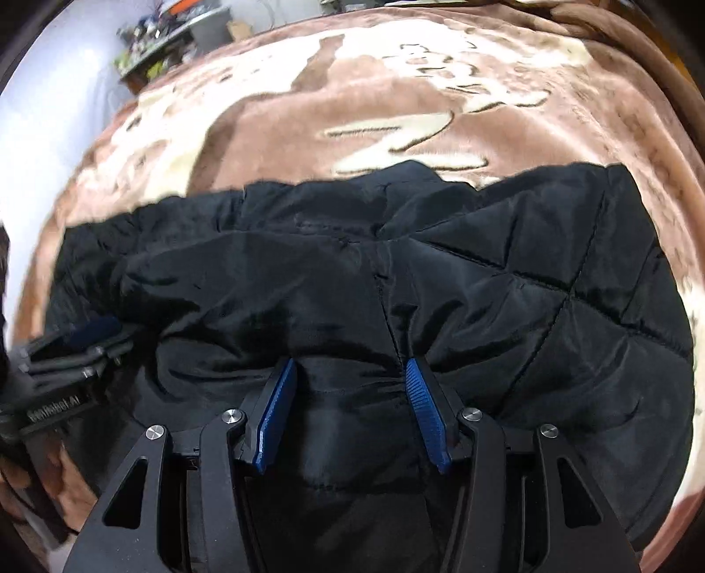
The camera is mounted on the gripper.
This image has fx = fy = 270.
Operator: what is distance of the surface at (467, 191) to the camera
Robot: It's 13.1 cm away.
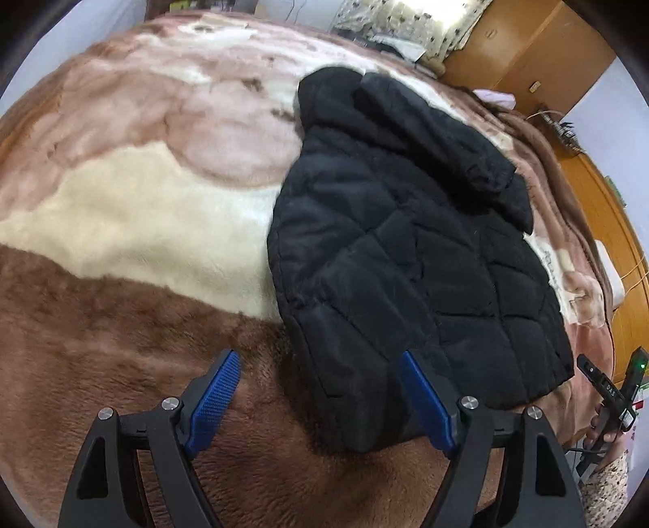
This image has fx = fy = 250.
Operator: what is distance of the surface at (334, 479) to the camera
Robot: It's 12.2 cm away.
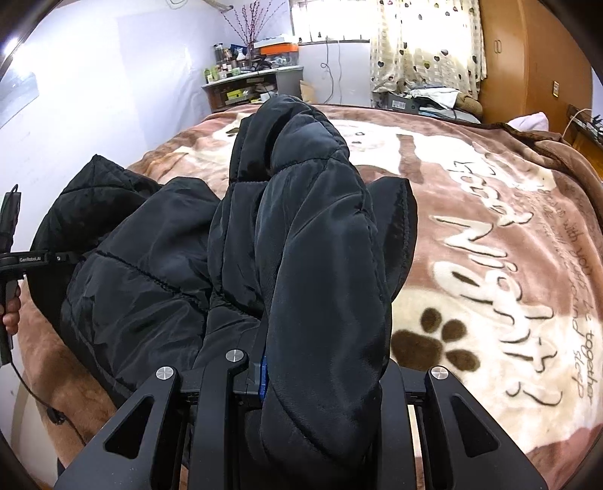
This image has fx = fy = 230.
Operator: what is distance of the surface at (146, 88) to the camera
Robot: It's 100.6 cm away.
